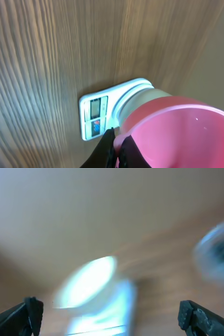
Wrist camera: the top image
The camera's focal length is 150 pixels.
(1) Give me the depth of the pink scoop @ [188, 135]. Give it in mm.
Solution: 104 mm.
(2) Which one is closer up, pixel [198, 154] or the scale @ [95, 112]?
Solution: Pixel [198, 154].
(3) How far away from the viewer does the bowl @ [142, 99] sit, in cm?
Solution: 32.8 cm.
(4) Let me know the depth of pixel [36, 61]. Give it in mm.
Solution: 228 mm.
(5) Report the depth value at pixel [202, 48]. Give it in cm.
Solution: 51.1 cm.
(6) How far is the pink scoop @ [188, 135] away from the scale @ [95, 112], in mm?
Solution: 260 mm.
